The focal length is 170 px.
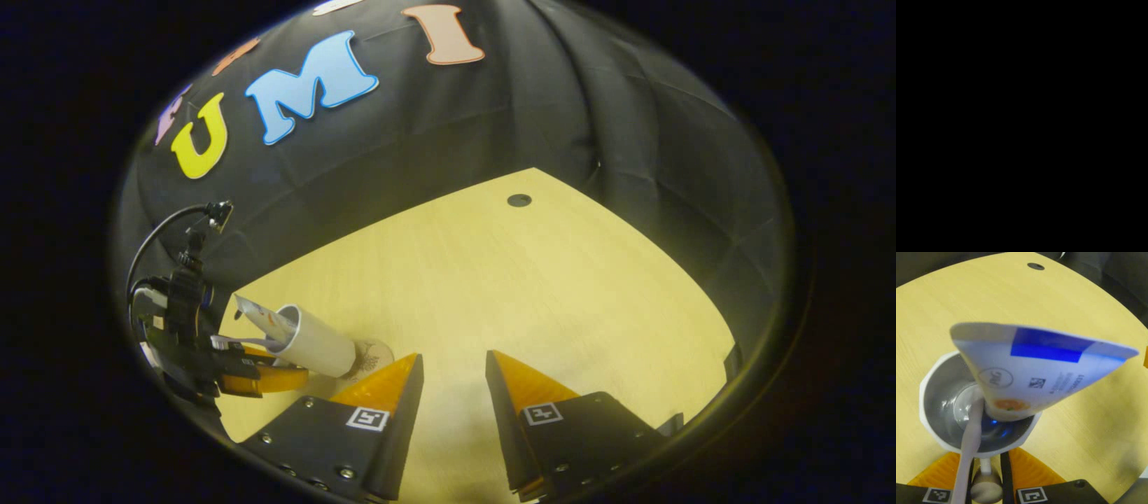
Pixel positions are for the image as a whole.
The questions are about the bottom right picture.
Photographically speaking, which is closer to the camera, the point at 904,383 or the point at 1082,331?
the point at 904,383

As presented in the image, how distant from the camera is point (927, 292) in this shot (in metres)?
0.245

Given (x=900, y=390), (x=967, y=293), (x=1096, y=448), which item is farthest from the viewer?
(x=967, y=293)

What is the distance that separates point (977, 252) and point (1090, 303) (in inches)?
14.80

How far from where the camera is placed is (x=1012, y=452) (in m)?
0.120

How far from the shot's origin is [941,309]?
9.16 inches

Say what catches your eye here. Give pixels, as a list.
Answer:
- pale toothbrush [966,475]
- white cup [940,413]

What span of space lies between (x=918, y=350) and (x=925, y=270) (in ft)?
1.064

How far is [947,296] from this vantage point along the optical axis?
0.812 ft

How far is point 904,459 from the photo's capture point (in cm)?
14.4

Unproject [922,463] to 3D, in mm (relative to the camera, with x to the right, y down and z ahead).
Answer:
(-113, 123, 149)

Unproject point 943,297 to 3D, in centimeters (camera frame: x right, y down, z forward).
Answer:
(-13.6, -17.3, 24.5)

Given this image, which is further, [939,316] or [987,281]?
[987,281]

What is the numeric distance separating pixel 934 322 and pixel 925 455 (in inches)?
8.85

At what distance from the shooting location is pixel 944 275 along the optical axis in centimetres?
27.6

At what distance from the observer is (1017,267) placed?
0.327 m

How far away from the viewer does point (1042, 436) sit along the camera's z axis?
0.661 feet

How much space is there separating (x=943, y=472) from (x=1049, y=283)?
0.413 meters
